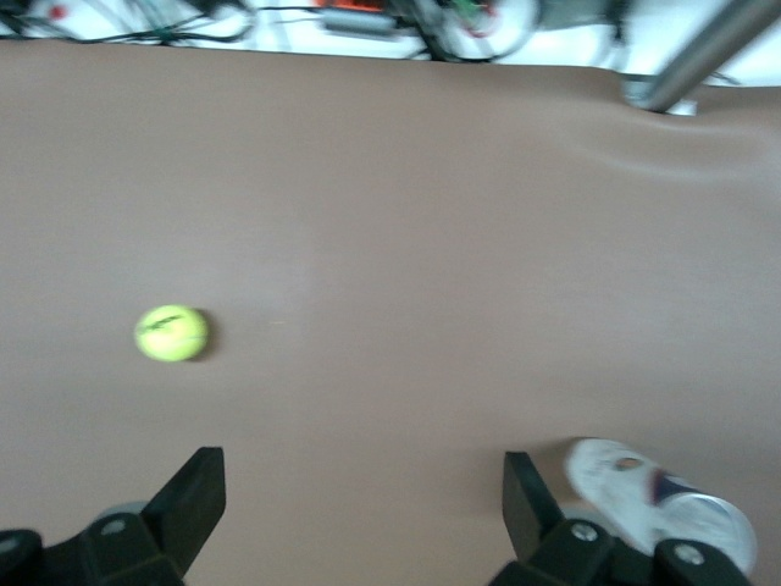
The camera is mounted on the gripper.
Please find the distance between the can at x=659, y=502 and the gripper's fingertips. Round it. 36 cm
